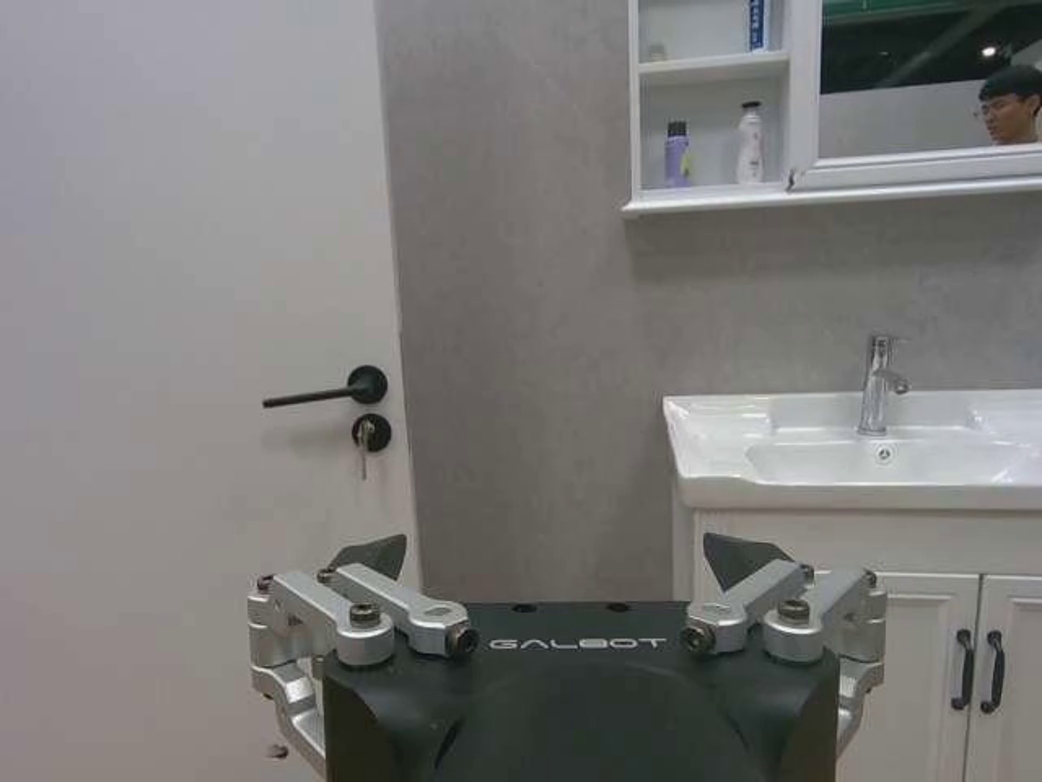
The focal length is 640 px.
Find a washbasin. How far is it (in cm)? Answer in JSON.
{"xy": [956, 448], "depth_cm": 115.8}
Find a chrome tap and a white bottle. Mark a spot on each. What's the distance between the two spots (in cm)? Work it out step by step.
Chrome tap: at (881, 378), depth ~ 119.3 cm
White bottle: at (751, 129), depth ~ 116.9 cm
Offset across the image ~ 52.1 cm
Depth offset = 119.3 - 116.9 = 2.4 cm
Total distance = sqrt(offset across the image**2 + depth offset**2) = sqrt(52.1**2 + 2.4**2) = 52.2 cm
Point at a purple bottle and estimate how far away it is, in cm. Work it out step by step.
Location: (678, 145)
Edges: (678, 121), (678, 186)
Size in pixels = 186 - 121 = 65 px
True size ~ 11.9 cm
Depth = focal length * true size / size in pixels = 640 * 11.9 / 65 = 117.2 cm
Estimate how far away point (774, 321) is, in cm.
128.9
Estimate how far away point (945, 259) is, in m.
1.22
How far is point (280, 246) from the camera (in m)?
0.83
